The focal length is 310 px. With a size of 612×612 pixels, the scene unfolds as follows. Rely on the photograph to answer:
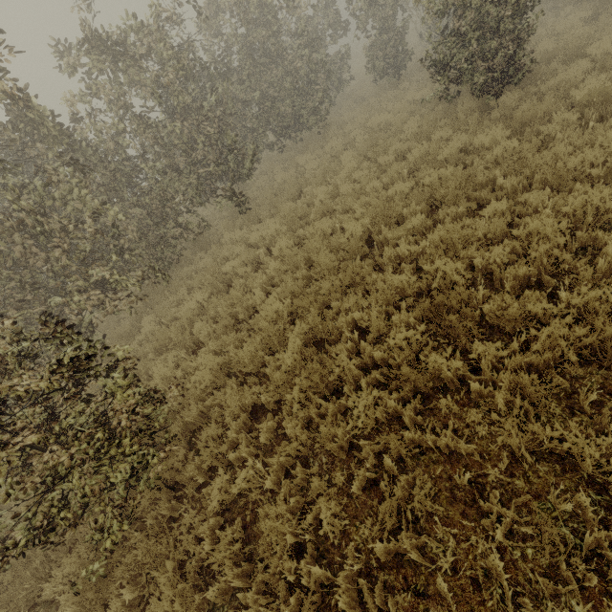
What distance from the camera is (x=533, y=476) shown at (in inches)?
118

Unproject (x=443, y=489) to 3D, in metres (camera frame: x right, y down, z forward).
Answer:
(1.45, 1.94, 3.24)

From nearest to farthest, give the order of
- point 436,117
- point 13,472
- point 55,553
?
1. point 13,472
2. point 55,553
3. point 436,117

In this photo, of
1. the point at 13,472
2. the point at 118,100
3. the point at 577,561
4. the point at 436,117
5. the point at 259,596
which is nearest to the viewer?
the point at 577,561

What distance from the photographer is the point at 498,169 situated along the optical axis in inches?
245

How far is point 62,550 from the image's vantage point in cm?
468

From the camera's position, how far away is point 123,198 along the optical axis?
8.71 m

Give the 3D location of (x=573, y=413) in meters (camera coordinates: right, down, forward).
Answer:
(2.80, 1.13, 3.21)

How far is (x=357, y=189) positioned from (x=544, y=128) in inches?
166

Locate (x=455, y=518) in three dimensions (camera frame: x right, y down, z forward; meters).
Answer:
(1.48, 2.11, 3.03)

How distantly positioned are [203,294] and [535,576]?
7.39 meters

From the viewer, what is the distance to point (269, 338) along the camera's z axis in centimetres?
556

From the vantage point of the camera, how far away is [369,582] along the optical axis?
298 centimetres

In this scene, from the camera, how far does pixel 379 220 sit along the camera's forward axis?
22.7 ft

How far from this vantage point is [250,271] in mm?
7840

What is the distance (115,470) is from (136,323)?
6.15m

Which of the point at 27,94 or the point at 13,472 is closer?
the point at 13,472

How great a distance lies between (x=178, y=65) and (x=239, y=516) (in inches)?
383

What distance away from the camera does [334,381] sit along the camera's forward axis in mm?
4512

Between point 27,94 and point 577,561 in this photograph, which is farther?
point 27,94

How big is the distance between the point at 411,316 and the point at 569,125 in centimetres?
581

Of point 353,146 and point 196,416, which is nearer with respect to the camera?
point 196,416
